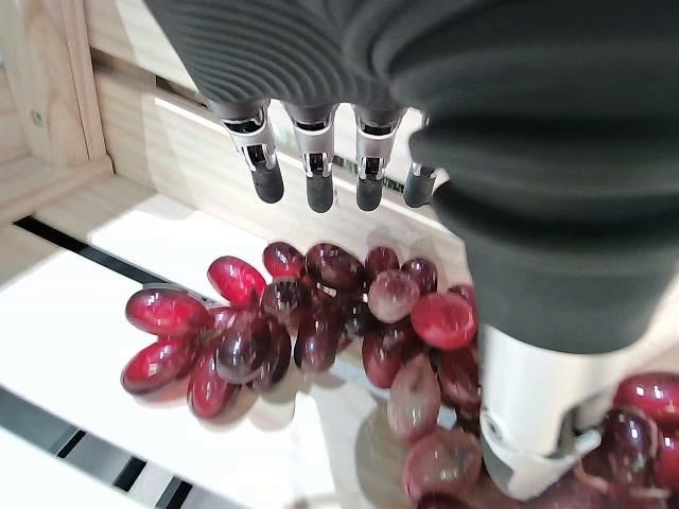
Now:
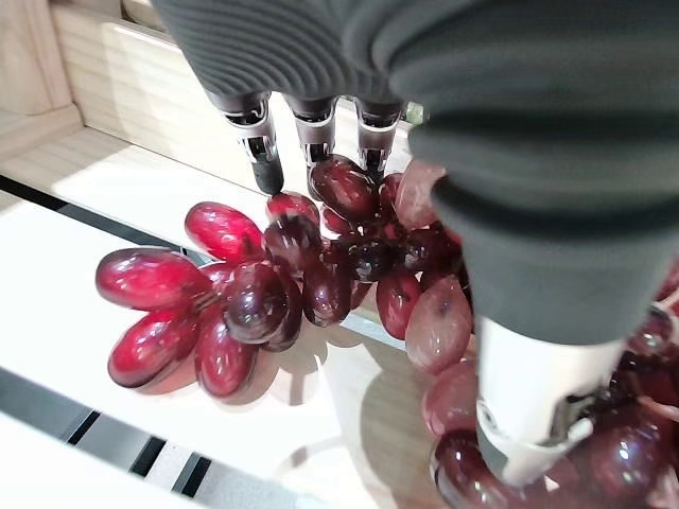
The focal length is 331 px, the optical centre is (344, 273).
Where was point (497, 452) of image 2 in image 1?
on the gripper
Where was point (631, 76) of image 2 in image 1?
on the gripper
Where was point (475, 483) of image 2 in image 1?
out of view
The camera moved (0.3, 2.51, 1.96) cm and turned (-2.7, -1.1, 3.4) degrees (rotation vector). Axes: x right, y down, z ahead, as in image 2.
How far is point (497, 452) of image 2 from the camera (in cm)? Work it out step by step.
In image 1: it moves with the camera, so can't triangulate
Depth ≈ 7.8 cm
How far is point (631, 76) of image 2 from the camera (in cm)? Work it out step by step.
In image 1: it moves with the camera, so can't triangulate
Depth ≈ 3.8 cm
